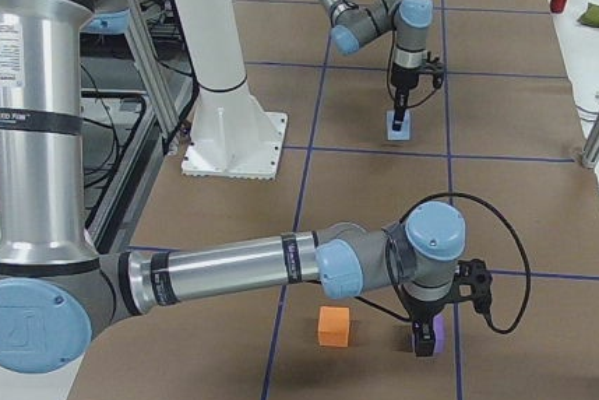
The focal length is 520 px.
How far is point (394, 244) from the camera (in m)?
0.653
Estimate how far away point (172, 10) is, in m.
1.114
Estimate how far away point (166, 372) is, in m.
1.083
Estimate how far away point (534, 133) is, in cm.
152.4
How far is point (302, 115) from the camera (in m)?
1.564
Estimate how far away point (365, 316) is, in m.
1.157
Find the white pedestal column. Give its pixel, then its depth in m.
(231, 133), 1.364 m
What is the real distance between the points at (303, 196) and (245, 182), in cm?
17.1
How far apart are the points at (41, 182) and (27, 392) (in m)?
1.159
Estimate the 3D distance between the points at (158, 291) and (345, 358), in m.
0.471
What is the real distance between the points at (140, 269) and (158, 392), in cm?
42.2
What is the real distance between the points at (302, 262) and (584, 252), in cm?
81.3
